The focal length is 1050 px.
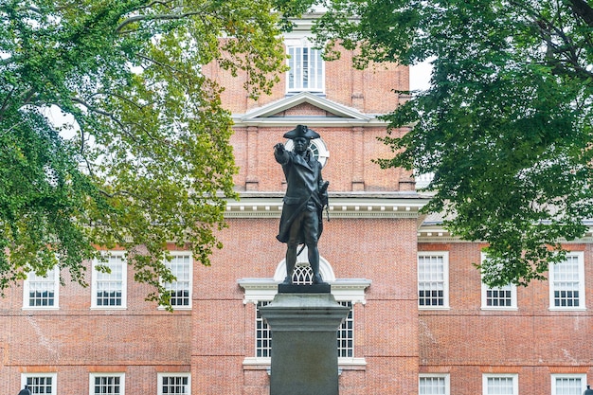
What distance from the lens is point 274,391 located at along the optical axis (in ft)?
49.7

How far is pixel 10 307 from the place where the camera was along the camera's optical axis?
38500 mm

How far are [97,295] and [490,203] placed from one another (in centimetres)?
2039

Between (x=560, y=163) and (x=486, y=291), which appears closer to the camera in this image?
(x=560, y=163)

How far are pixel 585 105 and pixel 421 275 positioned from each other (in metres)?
18.1

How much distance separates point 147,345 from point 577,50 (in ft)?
69.3

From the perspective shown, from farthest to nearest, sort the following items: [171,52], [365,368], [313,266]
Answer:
[365,368]
[171,52]
[313,266]

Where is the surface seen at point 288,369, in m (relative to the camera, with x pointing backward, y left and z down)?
(-15.14, 0.12, 2.48)

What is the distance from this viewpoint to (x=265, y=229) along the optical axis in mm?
34625

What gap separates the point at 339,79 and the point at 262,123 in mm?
3072

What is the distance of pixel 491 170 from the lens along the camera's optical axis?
20.8m

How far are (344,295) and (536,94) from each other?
1552cm

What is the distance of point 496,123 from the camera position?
20531 millimetres

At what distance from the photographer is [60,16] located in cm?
2238

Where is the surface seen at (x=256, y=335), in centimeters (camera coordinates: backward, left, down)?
(-3419, 131, 449)

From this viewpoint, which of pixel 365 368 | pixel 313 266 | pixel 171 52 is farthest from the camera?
pixel 365 368

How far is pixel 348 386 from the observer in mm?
33750

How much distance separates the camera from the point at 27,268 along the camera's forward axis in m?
25.8

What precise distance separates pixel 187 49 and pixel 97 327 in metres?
16.5

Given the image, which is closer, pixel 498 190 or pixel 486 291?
pixel 498 190

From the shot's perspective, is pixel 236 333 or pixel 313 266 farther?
pixel 236 333

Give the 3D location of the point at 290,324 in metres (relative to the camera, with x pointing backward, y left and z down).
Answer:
(-15.18, 0.09, 1.83)

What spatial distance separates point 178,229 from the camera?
24891mm
